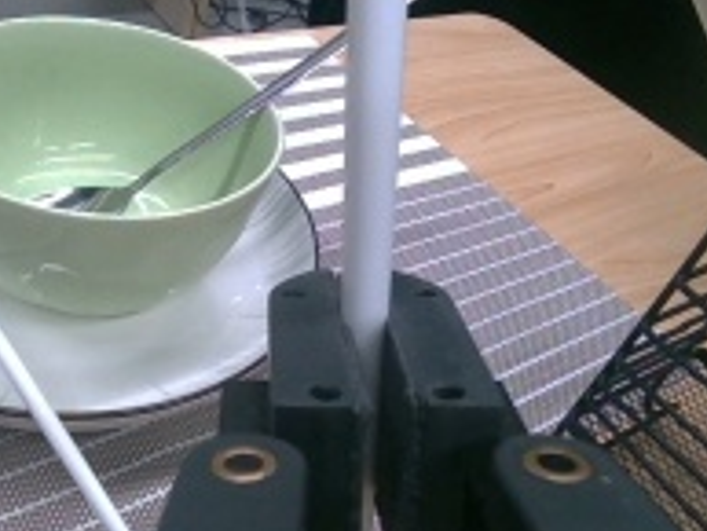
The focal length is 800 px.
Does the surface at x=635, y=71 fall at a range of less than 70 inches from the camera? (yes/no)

yes

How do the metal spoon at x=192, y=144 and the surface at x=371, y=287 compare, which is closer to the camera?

the surface at x=371, y=287

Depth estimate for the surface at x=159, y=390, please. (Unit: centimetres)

~25.0 centimetres

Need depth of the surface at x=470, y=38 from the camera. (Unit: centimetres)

~56.6 centimetres

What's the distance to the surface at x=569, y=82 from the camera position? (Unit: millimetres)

~551 millimetres

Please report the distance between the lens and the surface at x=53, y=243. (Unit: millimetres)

~216 millimetres

